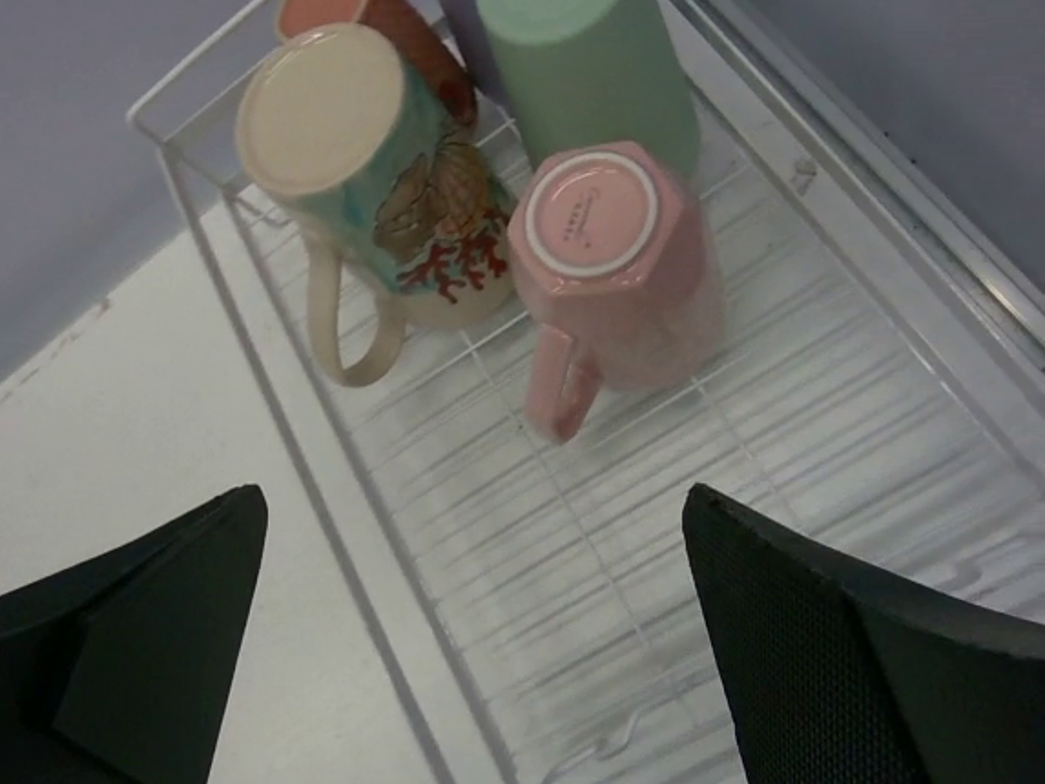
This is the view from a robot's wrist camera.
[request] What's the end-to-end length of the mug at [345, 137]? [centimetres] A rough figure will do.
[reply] Maybe 15 cm.
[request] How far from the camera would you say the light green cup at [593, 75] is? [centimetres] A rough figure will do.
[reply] Roughly 27 cm from the viewpoint.
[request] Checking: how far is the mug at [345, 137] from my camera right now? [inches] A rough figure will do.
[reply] Approximately 10 in.
